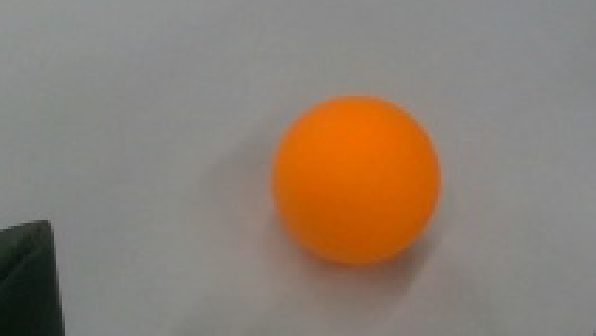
est. distance the spot at pixel 74,136 to the spot at pixel 343,153 (cm): 8.0
depth to the spot at pixel 343,153 (cm): 13.4
closest between the spot at pixel 46,145 and the spot at pixel 382,179: spot at pixel 382,179
distance from the spot at pixel 430,247 to the spot at pixel 7,72 (cm): 13.2
the spot at pixel 430,247 camera distance (cm): 16.6
